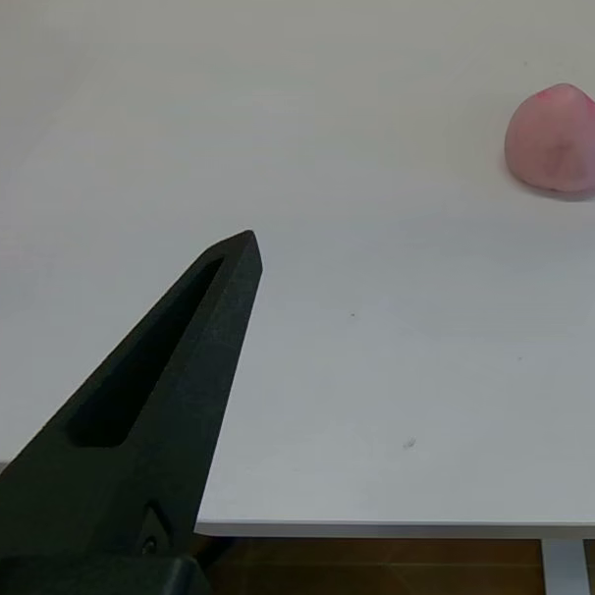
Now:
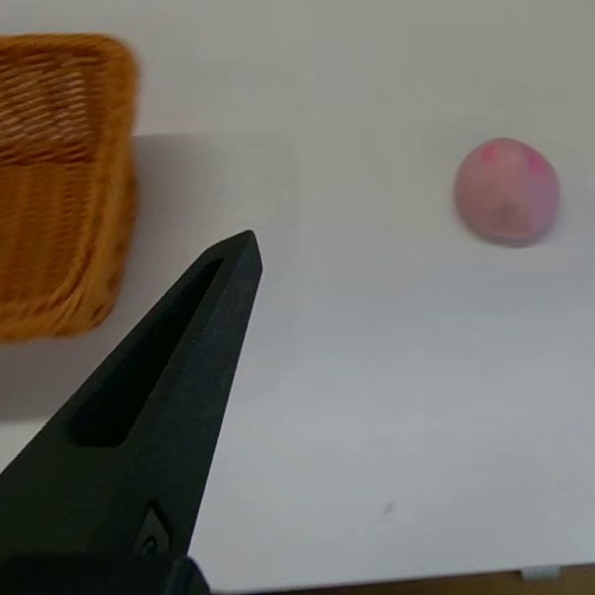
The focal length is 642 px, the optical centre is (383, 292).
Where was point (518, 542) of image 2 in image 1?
[588, 501]
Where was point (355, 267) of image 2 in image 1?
[390, 211]
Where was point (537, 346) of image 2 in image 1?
out of view
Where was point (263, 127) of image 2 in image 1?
[298, 92]
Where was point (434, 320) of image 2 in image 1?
[478, 263]
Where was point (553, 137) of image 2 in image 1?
out of view
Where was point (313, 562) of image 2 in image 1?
[325, 510]
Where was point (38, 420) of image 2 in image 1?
[18, 342]
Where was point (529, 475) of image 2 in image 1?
out of view
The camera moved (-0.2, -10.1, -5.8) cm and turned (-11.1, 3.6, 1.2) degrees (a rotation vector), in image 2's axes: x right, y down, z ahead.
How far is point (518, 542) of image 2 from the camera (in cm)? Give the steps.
In image 1: (588, 501)
Lens distortion: too large to triangulate
Depth by eye ≈ 33.5 cm
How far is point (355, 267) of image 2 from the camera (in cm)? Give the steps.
In image 1: (390, 211)
Lens distortion: small
Corrected for the turn = (390, 211) rotated by (11.1, -3.6, -1.2) degrees = (346, 80)
Disparity in y = 80 - 267 = -187 px
Pixels from centre = 80 - 292 = -212 px
Depth = (focal length · move down - pixels from centre · move ahead) / disparity = (642 · (-10.1) - (-212) · (-5.8)) / (-187) = (-6484.2 - 1229.6) / (-187) = -7713.8 / (-187) = 41.3 cm
